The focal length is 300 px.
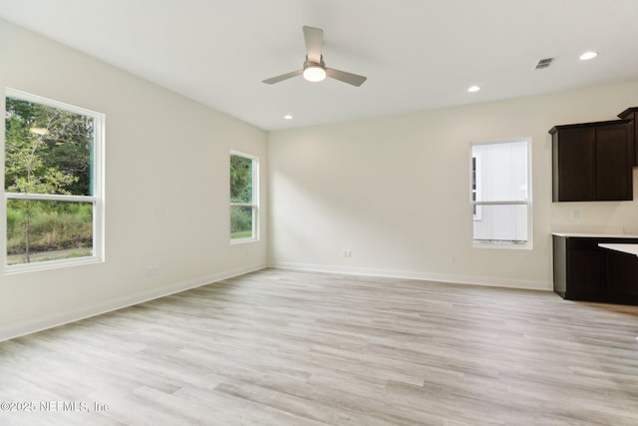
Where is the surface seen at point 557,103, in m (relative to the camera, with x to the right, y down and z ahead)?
(3.53, -1.62, 4.41)

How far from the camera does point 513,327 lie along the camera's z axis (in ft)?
9.87

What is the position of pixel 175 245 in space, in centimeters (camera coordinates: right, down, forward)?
(-213, 49, 444)

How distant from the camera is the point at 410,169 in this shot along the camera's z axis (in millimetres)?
5340

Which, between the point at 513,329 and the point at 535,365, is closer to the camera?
the point at 535,365

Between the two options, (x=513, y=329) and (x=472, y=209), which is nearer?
(x=513, y=329)

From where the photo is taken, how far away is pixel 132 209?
12.5 ft

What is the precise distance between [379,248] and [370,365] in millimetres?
3385

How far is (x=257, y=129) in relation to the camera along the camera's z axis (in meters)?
6.24

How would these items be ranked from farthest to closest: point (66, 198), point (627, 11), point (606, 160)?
point (606, 160), point (66, 198), point (627, 11)

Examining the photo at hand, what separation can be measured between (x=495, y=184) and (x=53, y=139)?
6.02 meters

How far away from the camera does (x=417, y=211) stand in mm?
5270

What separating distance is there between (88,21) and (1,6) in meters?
0.62

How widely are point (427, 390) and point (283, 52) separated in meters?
3.39

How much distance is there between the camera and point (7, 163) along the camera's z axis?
279cm

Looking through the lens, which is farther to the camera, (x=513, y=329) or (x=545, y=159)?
(x=545, y=159)

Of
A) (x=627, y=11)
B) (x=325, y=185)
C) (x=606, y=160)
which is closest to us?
(x=627, y=11)

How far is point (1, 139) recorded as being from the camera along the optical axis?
8.83 ft

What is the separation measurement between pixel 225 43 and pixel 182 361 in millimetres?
3023

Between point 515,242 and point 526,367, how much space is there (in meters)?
3.09

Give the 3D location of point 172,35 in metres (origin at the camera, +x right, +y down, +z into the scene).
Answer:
(-1.45, -1.76, 2.96)

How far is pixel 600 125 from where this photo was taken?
400 centimetres

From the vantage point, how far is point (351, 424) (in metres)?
1.63
